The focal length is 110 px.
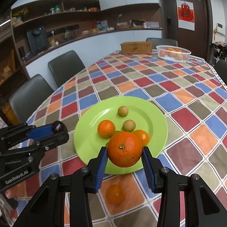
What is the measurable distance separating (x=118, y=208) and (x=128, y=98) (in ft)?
0.90

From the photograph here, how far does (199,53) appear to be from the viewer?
4.489 feet

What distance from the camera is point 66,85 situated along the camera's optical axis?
53.6 cm

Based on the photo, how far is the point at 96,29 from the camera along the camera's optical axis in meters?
1.63

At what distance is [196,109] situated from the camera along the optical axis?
25.2 cm

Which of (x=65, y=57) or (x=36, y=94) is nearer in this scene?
(x=36, y=94)

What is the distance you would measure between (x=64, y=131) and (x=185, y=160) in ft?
0.74

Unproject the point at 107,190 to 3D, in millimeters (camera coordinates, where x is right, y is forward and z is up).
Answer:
(-13, 146, -128)

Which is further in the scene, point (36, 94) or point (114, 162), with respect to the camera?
point (36, 94)

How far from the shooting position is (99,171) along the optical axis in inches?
3.12

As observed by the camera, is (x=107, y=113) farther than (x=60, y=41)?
No

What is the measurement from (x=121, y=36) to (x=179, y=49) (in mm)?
1301

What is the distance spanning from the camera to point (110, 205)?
0.449ft

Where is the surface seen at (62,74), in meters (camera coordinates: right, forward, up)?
(-0.502, 0.924, 0.382)

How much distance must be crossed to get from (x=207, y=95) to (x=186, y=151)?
0.28m

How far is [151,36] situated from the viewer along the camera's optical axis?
53.13 inches

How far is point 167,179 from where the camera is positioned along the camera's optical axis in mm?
60
